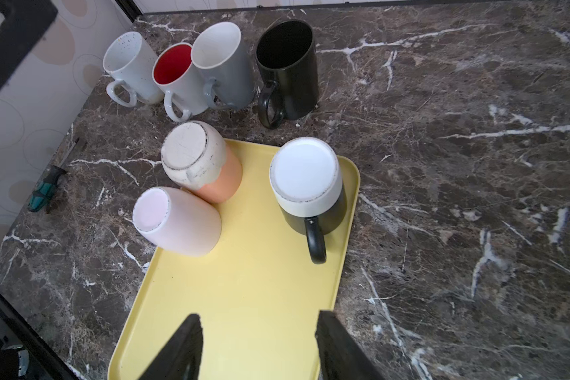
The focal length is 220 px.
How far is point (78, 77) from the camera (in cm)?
60.0
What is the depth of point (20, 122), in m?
0.523
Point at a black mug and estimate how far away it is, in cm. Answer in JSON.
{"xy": [285, 47], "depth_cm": 32.3}
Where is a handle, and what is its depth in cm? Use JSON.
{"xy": [115, 83], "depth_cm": 40.2}
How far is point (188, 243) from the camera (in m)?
0.289
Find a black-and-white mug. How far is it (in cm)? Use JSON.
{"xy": [305, 176], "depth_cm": 21.6}
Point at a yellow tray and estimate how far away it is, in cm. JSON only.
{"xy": [257, 290], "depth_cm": 29.5}
